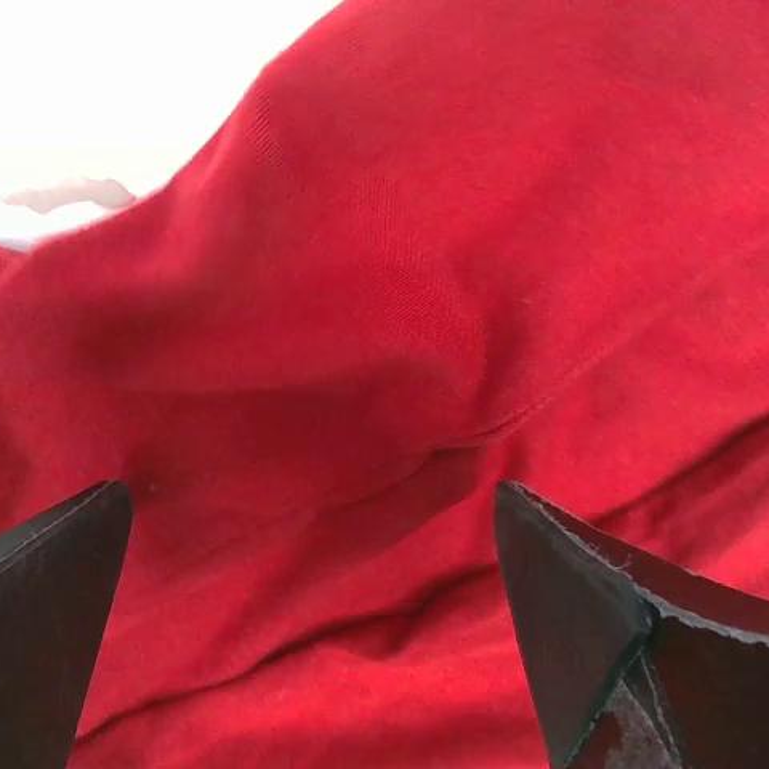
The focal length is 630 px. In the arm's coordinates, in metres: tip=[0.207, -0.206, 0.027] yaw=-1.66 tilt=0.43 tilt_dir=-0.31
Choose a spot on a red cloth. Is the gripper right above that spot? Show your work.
Red cloth: pixel (487, 241)
Spot straight below the gripper: (307, 478)
Offset right in the picture ≈ 0.040 m
Offset up in the picture ≈ 0.057 m
Picture right, in the arm's axes = (cos(yaw), sin(yaw)) = (cos(-1.66), sin(-1.66)) = (-0.089, -0.996)
Picture up, in the arm's axes = (-sin(yaw), cos(yaw)) = (0.996, -0.089)
Move = offset right × picture right + offset up × picture up = 0.040 × (-0.089, -0.996) + 0.057 × (0.996, -0.089) = (0.053, -0.045) m
Target = tip + move = (0.207, -0.206) + (0.053, -0.045) = (0.260, -0.251) m
Distance to move = √(0.053² + (-0.045)²) = 0.070 m
Lined up (within 0.02 m)? 0.070 ≥ 0.02, so no
